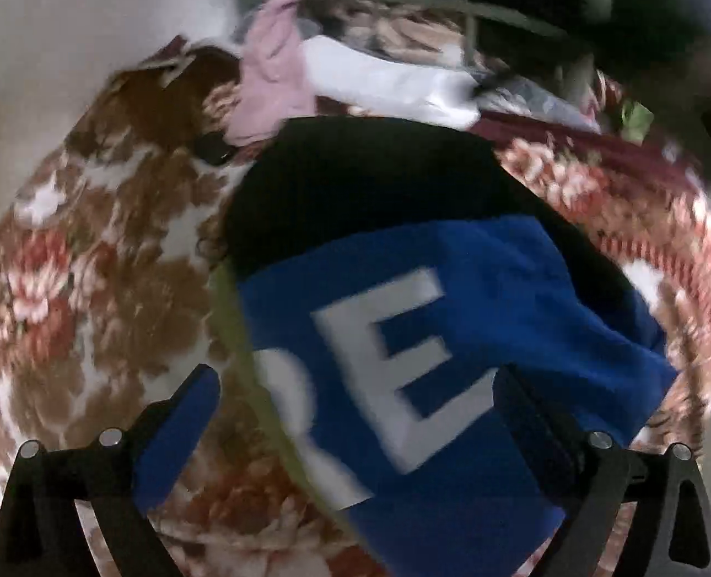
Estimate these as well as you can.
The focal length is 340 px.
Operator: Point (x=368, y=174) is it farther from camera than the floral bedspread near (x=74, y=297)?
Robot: No.
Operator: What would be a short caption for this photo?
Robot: Robot gripper over folded clothing
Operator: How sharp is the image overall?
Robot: It is somewhat soft and blurry, especially toward the top.
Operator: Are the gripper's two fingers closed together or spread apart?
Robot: They are spread apart.
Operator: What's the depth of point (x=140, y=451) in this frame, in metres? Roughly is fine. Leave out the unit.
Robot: 0.07
